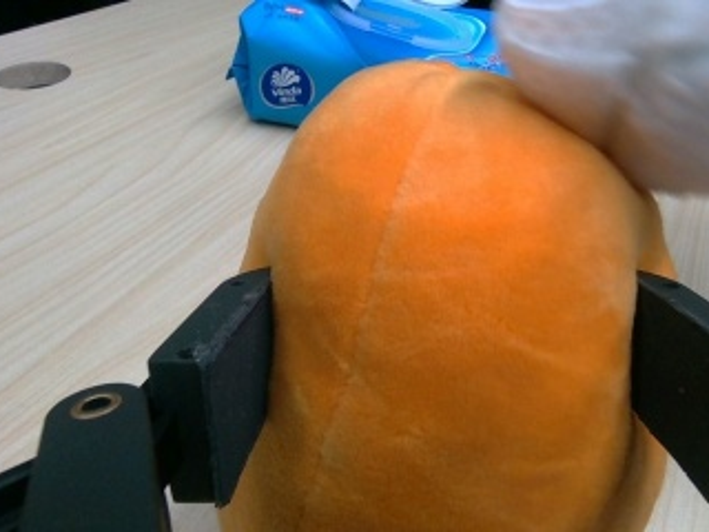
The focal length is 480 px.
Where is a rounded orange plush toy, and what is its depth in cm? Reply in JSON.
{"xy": [455, 322], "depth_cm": 7.3}
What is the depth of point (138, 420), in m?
0.059
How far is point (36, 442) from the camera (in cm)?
16.7
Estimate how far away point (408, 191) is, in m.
0.076
